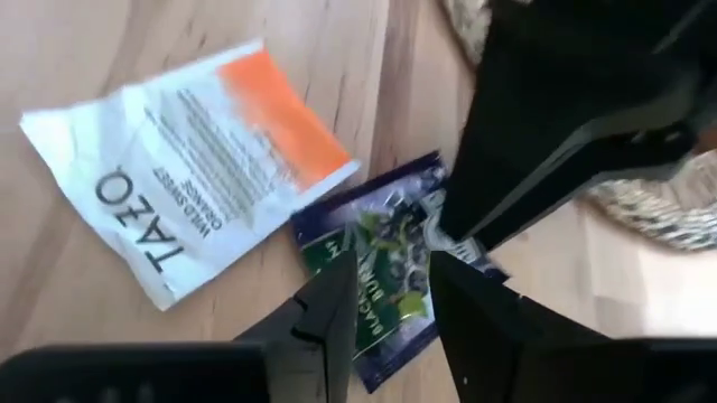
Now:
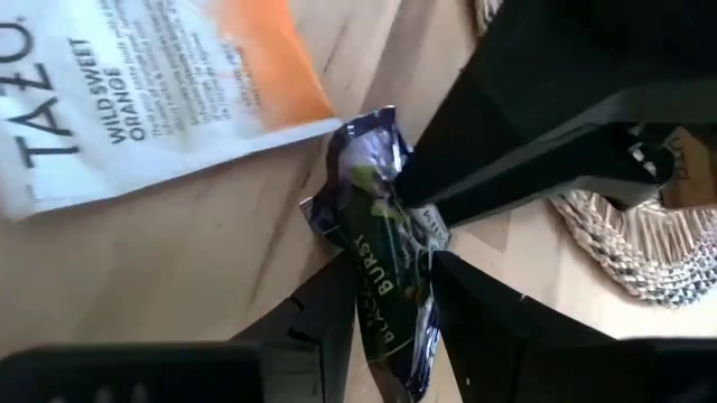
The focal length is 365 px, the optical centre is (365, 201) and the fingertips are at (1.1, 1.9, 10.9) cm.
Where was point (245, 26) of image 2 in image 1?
[265, 113]
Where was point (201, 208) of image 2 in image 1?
[264, 274]
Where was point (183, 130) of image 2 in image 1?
[246, 211]
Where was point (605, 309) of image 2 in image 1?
[647, 270]
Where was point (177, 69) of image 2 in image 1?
[228, 166]
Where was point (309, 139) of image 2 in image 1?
[336, 187]
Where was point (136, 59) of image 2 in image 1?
[197, 168]
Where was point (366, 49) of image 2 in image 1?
[365, 98]
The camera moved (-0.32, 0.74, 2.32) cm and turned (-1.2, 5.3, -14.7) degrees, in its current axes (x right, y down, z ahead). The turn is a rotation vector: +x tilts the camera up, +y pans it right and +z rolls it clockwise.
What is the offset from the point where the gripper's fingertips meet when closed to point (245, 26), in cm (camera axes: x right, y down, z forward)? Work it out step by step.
Match in image 1: (265, 113)
Lens distortion: small
With the camera's turn undone = (265, 113) rotated by (1.2, -5.3, 14.7) degrees = (255, 75)
Parallax in y = 75 - 26 = 49 px
Pixels from centre = 75 - 201 = -126 px
Depth = (focal length · move down - pixels from centre · move ahead) / parallax = (365 · 0.74 - (-126) · 2.32) / 49 = (270.1 - (-292.32)) / 49 = 562.42 / 49 = 11.5 cm
Right of the camera = (x - centre x) · depth / focal length = (245 - 365) · 11.5 / 365 = -3.8 cm
Down from the camera = (y - centre y) · depth / focal length = (26 - 201) · 11.5 / 365 = -5.5 cm
Offset = (right, down, depth) - fingertips = (-3.8, -5.5, 11.5) - (1.1, 1.9, 10.9) = (-4.9, -7.4, 0.6) cm
Between the fingers? no
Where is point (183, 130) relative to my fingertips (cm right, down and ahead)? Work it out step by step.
Match in image 1: (246, 211)
Lens distortion: small
With the camera's turn undone = (246, 211) rotated by (1.2, -5.3, 14.7) degrees = (210, 168)
Parallax in y = 168 - 130 = 38 px
Pixels from centre = 168 - 201 = -33 px
Depth = (focal length · move down - pixels from centre · move ahead) / parallax = (365 · 0.74 - (-33) · 2.32) / 38 = (270.1 - (-76.56)) / 38 = 346.66 / 38 = 9.1 cm
Right of the camera = (x - centre x) · depth / focal length = (183 - 365) · 9.1 / 365 = -4.5 cm
Down from the camera = (y - centre y) · depth / focal length = (130 - 201) · 9.1 / 365 = -1.8 cm
Offset = (right, down, depth) - fingertips = (-4.5, -1.8, 9.1) - (1.1, 1.9, 10.9) = (-5.6, -3.7, -1.8) cm
Between the fingers? no
